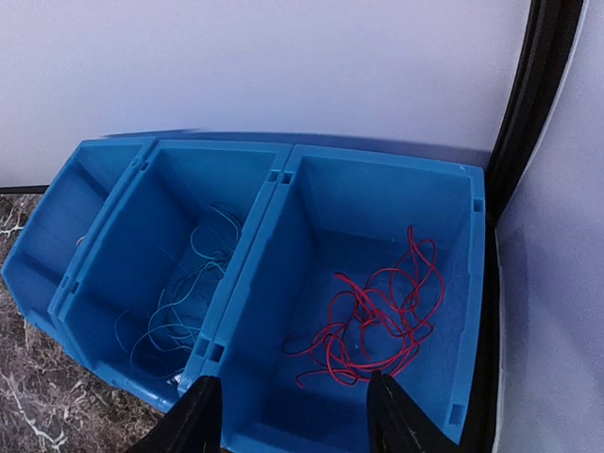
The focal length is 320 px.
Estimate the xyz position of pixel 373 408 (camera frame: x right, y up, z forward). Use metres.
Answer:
(0.025, -0.055, 0.087)

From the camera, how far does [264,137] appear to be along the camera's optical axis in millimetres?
345

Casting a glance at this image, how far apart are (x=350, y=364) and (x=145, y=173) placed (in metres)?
0.259

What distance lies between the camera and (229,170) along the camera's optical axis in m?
0.299

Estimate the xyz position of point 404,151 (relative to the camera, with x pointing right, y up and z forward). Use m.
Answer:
(0.118, 0.080, 0.323)

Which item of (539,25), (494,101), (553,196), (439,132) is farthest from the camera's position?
(439,132)

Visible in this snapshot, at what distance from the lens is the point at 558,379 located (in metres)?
0.160

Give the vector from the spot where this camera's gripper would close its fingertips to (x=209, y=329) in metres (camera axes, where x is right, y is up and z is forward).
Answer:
(-0.053, -0.012, 0.097)

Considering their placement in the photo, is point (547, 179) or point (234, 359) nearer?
point (234, 359)

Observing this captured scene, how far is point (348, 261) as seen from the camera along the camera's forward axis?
31.3cm

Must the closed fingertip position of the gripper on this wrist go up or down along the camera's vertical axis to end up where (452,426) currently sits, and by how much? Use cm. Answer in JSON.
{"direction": "down", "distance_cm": 5.1}

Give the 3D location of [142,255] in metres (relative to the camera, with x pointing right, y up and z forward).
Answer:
(-0.152, -0.028, 0.302)

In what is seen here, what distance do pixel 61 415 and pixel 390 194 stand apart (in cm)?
44.3

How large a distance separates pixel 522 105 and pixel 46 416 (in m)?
0.613

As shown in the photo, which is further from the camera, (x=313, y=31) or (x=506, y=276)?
(x=506, y=276)

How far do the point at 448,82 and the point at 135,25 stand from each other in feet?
0.955

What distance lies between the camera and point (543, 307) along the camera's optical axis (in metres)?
0.209

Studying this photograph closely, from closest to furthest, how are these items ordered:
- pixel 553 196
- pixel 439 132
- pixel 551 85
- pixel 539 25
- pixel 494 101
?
pixel 539 25 < pixel 551 85 < pixel 553 196 < pixel 494 101 < pixel 439 132

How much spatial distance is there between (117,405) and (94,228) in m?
0.192

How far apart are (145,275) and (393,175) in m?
0.256

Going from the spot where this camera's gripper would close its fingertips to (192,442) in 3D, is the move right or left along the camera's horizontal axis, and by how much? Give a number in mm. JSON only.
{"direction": "left", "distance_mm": 26}

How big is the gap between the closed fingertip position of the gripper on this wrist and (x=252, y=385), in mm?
150

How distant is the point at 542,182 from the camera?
229 mm

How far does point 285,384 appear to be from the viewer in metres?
0.263

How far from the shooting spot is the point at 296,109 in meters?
0.304

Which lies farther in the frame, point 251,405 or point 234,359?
point 251,405

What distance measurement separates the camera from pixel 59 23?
235 millimetres
